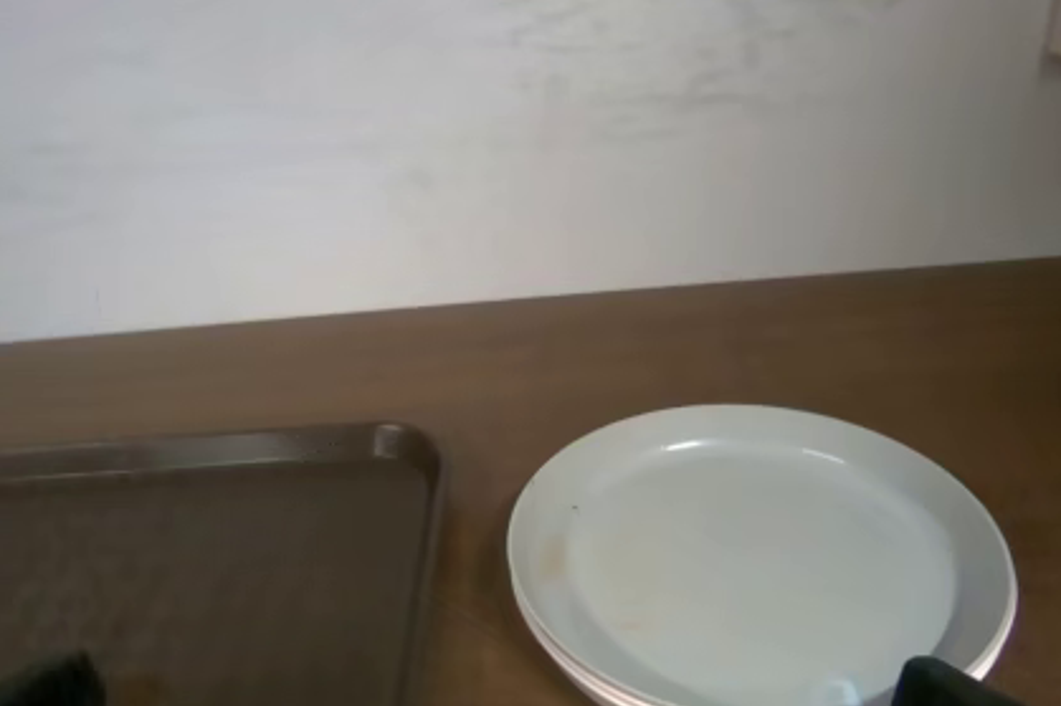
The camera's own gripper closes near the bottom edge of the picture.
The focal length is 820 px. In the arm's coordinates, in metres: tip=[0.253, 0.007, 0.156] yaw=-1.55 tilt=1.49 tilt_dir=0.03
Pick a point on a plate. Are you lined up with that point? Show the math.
Plate: at (755, 552)
Going straight down, the gripper lands: below the image
Offset right in the image ≈ 0.092 m
Offset up in the image ≈ 0.199 m
Image right, in the arm's axes = (cos(yaw), sin(yaw)) = (cos(-1.55), sin(-1.55)) = (0.021, -1.000)
Image up, in the arm's axes = (-sin(yaw), cos(yaw)) = (1.000, 0.021)
Move = offset right × image right + offset up × image up = 0.092 × (0.021, -1.000) + 0.199 × (1.000, 0.021) = (0.201, -0.088) m
Goal = tip + move = (0.253, 0.007) + (0.201, -0.088) = (0.454, -0.081) m
Distance to move = √(0.201² + (-0.088)²) = 0.219 m
Lined up (within 0.02 m)? 0.219 ≥ 0.02, so no
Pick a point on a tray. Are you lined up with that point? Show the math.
Tray: at (213, 557)
Going straight down, the gripper lands: below the image
Offset right in the image ≈ -0.151 m
Offset up in the image ≈ 0.233 m
Image right, in the arm's axes = (cos(yaw), sin(yaw)) = (cos(-1.55), sin(-1.55)) = (0.021, -1.000)
Image up, in the arm's axes = (-sin(yaw), cos(yaw)) = (1.000, 0.021)
Move = offset right × image right + offset up × image up = -0.151 × (0.021, -1.000) + 0.233 × (1.000, 0.021) = (0.230, 0.156) m
Goal = tip + move = (0.253, 0.007) + (0.230, 0.156) = (0.483, 0.163) m
Distance to move = √(0.230² + 0.156²) = 0.278 m
Lined up (within 0.02 m)? 0.278 ≥ 0.02, so no
